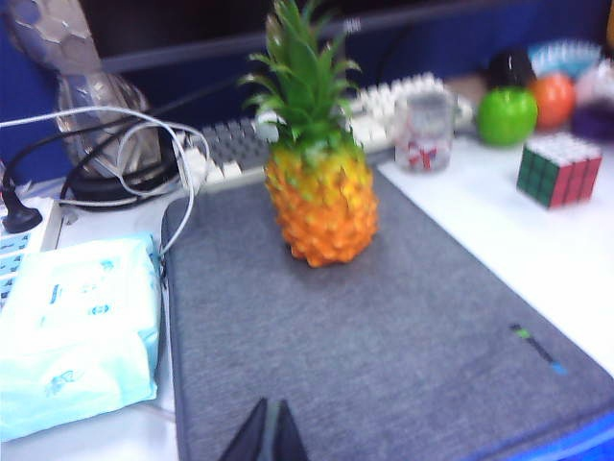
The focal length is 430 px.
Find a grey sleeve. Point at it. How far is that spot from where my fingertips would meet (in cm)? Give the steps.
Where the fingertips would meet: pixel (272, 406), depth ≈ 9.5 cm
Grey sleeve: pixel (384, 336), depth ≈ 32.9 cm
Ahead = object depth - fingertip depth = 32.9 - 9.5 = 23.4 cm
Right of the fingertips ≈ 6.1 cm
Down from the fingertips ≈ 4.1 cm
Total distance = √(ahead² + right² + down²) = √(23.4² + 6.1² + 4.1²) = 24.5 cm
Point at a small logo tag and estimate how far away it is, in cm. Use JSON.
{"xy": [537, 349], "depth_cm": 30.4}
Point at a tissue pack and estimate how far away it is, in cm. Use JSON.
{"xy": [72, 331], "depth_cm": 32.2}
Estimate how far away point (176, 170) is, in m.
0.616
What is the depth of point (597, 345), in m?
0.335
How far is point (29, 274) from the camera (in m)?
0.387
